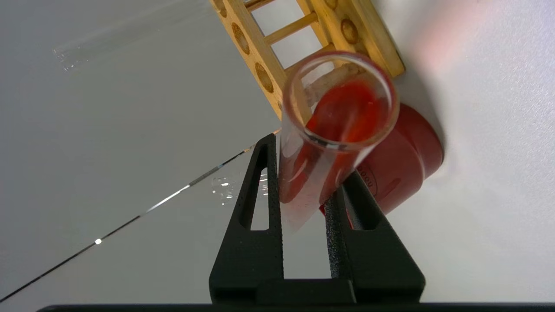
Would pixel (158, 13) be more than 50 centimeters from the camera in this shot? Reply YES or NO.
NO
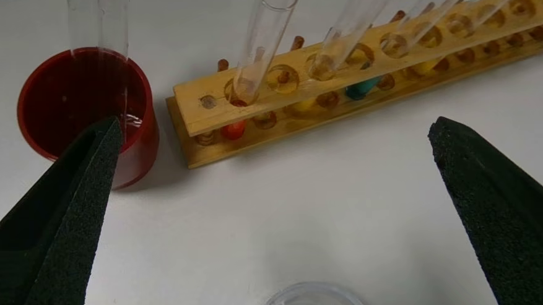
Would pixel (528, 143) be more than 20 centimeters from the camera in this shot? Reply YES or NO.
YES
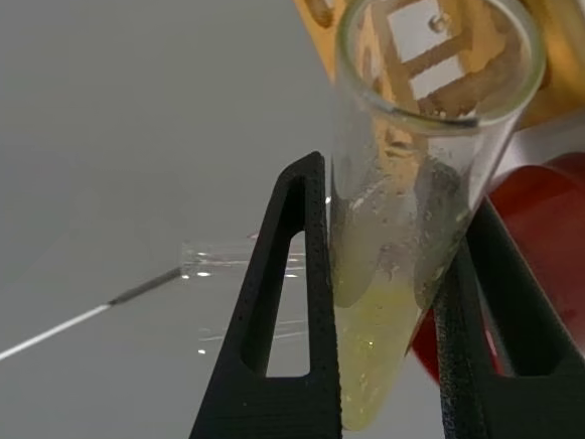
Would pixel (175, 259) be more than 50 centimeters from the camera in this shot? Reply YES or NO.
NO
